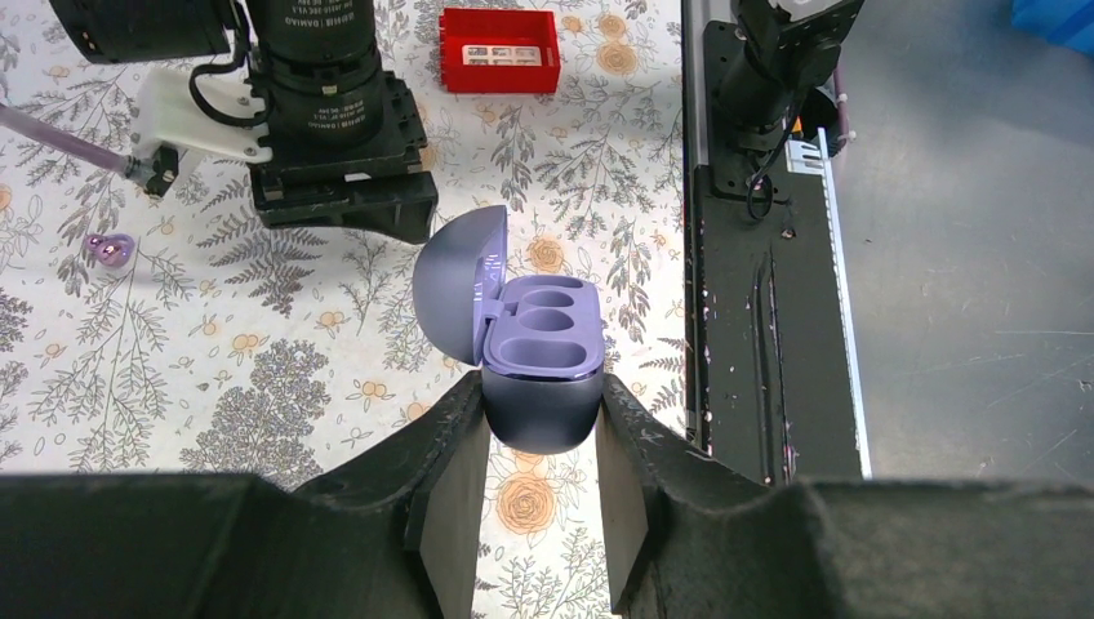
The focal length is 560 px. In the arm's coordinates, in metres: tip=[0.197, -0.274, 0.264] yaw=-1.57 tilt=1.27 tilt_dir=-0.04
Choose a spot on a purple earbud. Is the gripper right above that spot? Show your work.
Purple earbud: at (111, 248)
Where the gripper would land: (541, 385)
Offset right in the image ≈ -0.280 m
Offset up in the image ≈ 0.151 m
Image right, in the arm's axes = (cos(yaw), sin(yaw)) = (cos(-1.57), sin(-1.57)) = (0.001, -1.000)
Image up, in the arm's axes = (-sin(yaw), cos(yaw)) = (1.000, 0.001)
Move = offset right * image right + offset up * image up = -0.280 * (0.001, -1.000) + 0.151 * (1.000, 0.001) = (0.151, 0.280) m
New position = tip + move = (0.197, -0.274) + (0.151, 0.280) = (0.348, 0.006) m
Distance to move = sqrt(0.151^2 + 0.280^2) = 0.318 m
Lined up (within 0.02 m)? 0.318 >= 0.02, so no
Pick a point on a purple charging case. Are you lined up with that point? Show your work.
Purple charging case: at (517, 328)
Where the gripper would land: (541, 385)
Offset right in the image ≈ -0.009 m
Offset up in the image ≈ 0.006 m
Image right, in the arm's axes = (cos(yaw), sin(yaw)) = (cos(-1.57), sin(-1.57)) = (0.001, -1.000)
Image up, in the arm's axes = (-sin(yaw), cos(yaw)) = (1.000, 0.001)
Move = offset right * image right + offset up * image up = -0.009 * (0.001, -1.000) + 0.006 * (1.000, 0.001) = (0.006, 0.009) m
New position = tip + move = (0.197, -0.274) + (0.006, 0.009) = (0.203, -0.265) m
Distance to move = sqrt(0.006^2 + 0.009^2) = 0.011 m
Lined up (within 0.02 m)? 0.011 < 0.02, so yes
